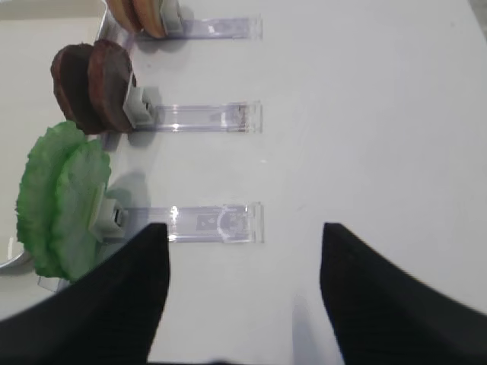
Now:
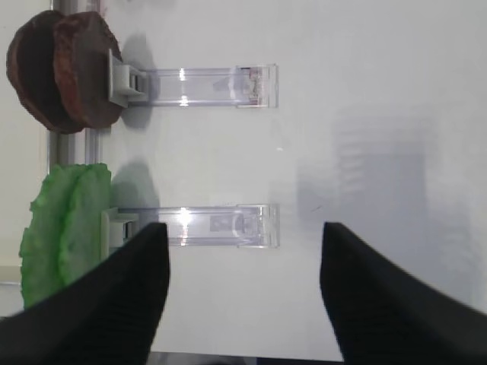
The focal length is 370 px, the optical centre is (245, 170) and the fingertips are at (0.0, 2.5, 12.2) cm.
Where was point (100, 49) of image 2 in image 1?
[123, 74]
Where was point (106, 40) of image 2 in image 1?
[128, 71]
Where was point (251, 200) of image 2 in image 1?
[236, 201]
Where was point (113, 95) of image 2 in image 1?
[126, 107]
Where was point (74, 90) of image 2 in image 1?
[101, 77]
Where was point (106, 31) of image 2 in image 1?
[129, 65]
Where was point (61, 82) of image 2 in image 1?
[91, 72]
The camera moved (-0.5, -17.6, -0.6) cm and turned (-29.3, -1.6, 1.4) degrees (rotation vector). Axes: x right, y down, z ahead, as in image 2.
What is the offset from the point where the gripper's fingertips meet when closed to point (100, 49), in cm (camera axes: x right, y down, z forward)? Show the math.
Same point in image 1: (123, 74)
Lens distortion: small
With the camera's turn undone = (123, 74) rotated by (29.3, 1.6, -1.4) degrees = (90, -178)
Disparity in y = -178 - 49 = -227 px
Pixels from centre = -178 - 170 = -348 px
Depth = (focal length * move down - pixels from centre * move ahead) / disparity = (370 * (-17.6) - (-348) * (-0.6)) / (-227) = (-6512 - 208.8) / (-227) = -6720.8 / (-227) = 29.6 cm
Right of the camera = (x - centre x) * depth / focal length = (100 - 245) * 29.6 / 370 = -11.6 cm
Down from the camera = (y - centre y) * depth / focal length = (49 - 170) * 29.6 / 370 = -9.7 cm
Offset = (right, down, depth) - fingertips = (-11.6, -9.7, 29.6) - (0.0, 2.5, 12.2) = (-11.6, -12.2, 17.4) cm
Between the fingers? no
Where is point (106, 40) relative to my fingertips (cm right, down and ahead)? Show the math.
Same point in image 1: (128, 71)
Lens distortion: small
With the camera's turn undone = (128, 71) rotated by (29.3, 1.6, -1.4) degrees = (96, -183)
Disparity in y = -183 - 40 = -223 px
Pixels from centre = -183 - 170 = -353 px
Depth = (focal length * move down - pixels from centre * move ahead) / disparity = (370 * (-17.6) - (-353) * (-0.6)) / (-223) = (-6512 - 211.8) / (-223) = -6723.8 / (-223) = 30.2 cm
Right of the camera = (x - centre x) * depth / focal length = (106 - 245) * 30.2 / 370 = -11.3 cm
Down from the camera = (y - centre y) * depth / focal length = (40 - 170) * 30.2 / 370 = -10.6 cm
Offset = (right, down, depth) - fingertips = (-11.3, -10.6, 30.2) - (0.0, 2.5, 12.2) = (-11.3, -13.1, 18.0) cm
Between the fingers? no
